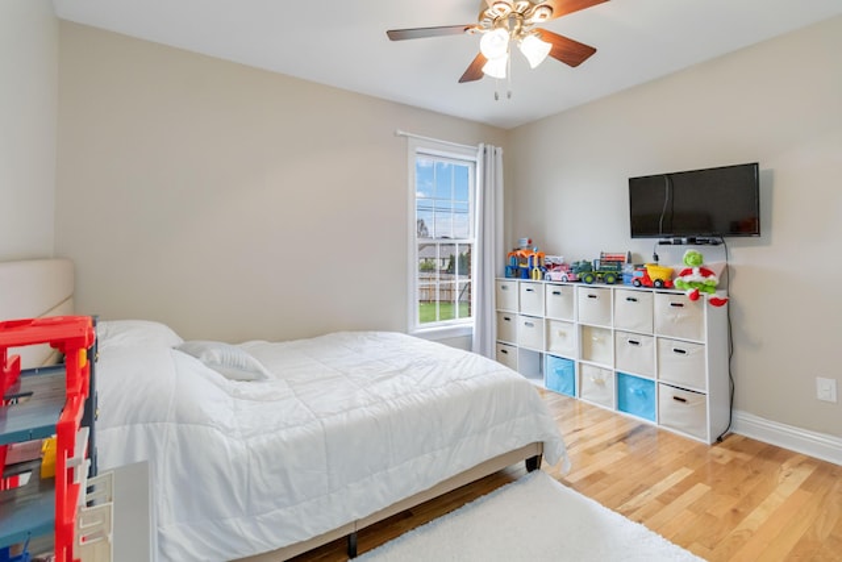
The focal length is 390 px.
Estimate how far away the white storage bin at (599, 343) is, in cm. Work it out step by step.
Edge pixels: (597, 327), (597, 363)
Physical size: about 30.4 cm
Size in the image = 363 - 327 = 36 px
Depth = focal length * physical size / size in the image = 390 * 30.4 / 36 = 329.3 cm
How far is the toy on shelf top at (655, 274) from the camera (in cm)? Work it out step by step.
Edge pixels: (631, 274), (673, 277)
Physical size: about 31.9 cm
Size in the image = sqrt((673 - 631)^2 + (277 - 274)^2) = 42 px
Depth = focal length * physical size / size in the image = 390 * 31.9 / 42 = 296.2 cm
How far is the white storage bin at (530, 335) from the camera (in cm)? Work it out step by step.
Edge pixels: (530, 316), (531, 349)
Physical size: about 31.4 cm
Size in the image = sqrt((531 - 530)^2 + (349 - 316)^2) = 33 px
Depth = focal length * physical size / size in the image = 390 * 31.4 / 33 = 371.1 cm
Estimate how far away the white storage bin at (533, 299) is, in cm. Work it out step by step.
Edge pixels: (531, 282), (531, 315)
Physical size: about 31.8 cm
Size in the image = 315 - 282 = 33 px
Depth = focal length * physical size / size in the image = 390 * 31.8 / 33 = 375.8 cm
